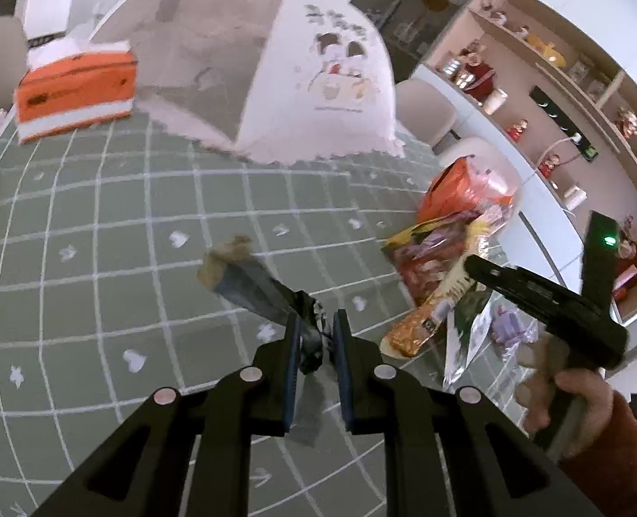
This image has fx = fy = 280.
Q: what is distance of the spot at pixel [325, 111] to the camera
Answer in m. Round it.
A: 0.37 meters
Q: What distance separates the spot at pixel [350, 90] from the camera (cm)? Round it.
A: 38 centimeters
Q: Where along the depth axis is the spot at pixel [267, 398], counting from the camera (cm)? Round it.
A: 7 centimeters
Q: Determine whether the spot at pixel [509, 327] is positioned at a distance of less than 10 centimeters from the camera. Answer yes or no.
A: no
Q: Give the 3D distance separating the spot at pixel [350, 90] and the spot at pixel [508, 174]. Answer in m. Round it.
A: 0.88 meters
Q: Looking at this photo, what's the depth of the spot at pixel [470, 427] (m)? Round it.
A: 0.05 meters
